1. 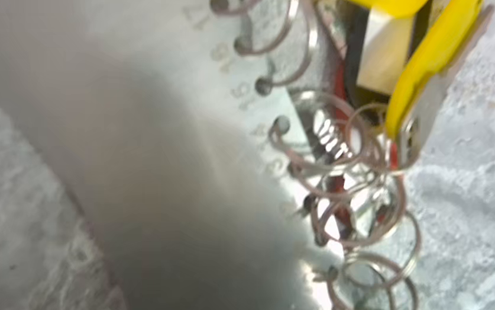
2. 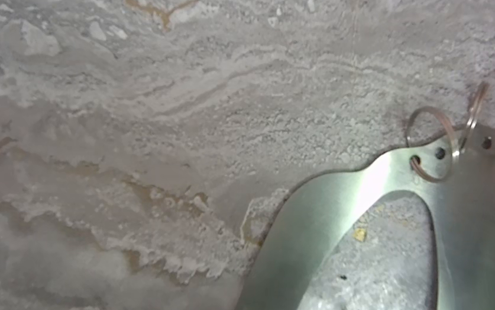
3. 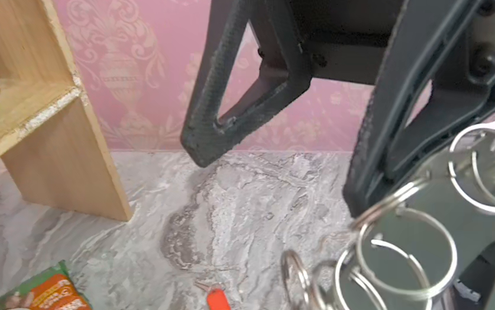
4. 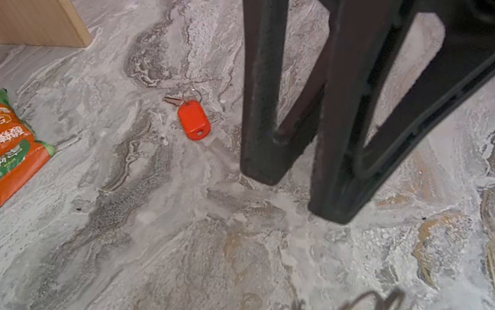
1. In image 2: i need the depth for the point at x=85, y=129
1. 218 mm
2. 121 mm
2. 121 mm
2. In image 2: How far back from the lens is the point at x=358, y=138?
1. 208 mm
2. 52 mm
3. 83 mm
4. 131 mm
4. 131 mm
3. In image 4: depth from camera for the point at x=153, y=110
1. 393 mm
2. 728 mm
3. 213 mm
1. 393 mm
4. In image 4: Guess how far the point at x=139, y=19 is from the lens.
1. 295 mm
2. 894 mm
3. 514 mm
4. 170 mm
3. 514 mm
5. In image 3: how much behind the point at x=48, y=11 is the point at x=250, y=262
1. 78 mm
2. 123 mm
1. 78 mm
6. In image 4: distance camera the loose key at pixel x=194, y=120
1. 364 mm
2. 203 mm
1. 364 mm
